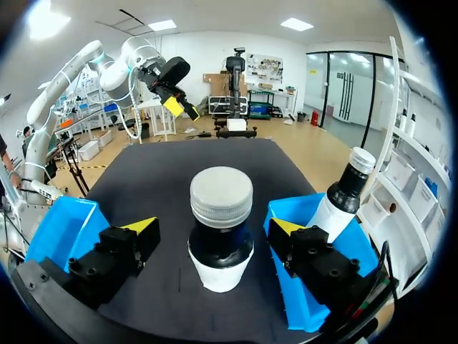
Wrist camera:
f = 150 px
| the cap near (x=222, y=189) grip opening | 4 cm |
